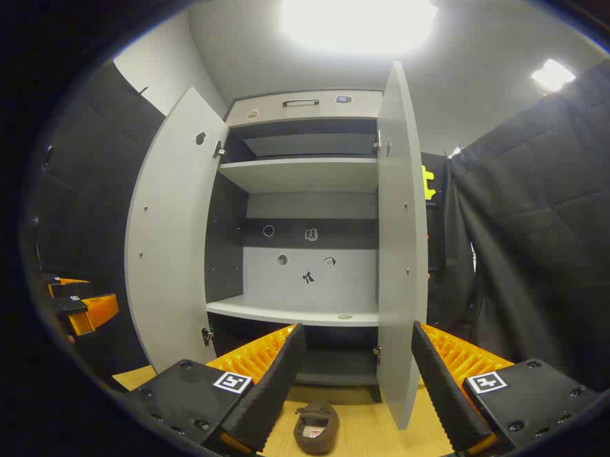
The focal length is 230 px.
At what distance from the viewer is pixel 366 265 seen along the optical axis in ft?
2.447

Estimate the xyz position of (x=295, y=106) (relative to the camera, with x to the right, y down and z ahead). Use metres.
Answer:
(-0.055, -0.439, 0.611)

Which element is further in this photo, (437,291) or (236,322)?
(437,291)

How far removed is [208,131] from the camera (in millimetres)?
539

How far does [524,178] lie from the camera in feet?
1.851

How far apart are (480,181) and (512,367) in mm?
1233

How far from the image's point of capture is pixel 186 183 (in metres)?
0.489

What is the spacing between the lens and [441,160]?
1.206 m

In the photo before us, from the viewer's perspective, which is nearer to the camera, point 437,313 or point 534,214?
point 534,214

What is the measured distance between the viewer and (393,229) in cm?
34.5

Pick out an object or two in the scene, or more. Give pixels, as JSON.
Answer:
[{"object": "floor", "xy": [359, 442]}, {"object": "brown shoe", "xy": [316, 426]}]

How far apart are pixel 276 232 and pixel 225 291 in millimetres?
309

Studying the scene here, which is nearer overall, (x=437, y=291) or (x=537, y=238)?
(x=537, y=238)

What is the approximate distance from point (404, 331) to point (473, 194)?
1114 millimetres

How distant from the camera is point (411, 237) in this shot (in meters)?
0.245

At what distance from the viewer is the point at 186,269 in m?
0.487

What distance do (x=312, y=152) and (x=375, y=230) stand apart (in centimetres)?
41.2

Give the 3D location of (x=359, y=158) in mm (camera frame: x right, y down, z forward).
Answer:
(138, -212, 548)
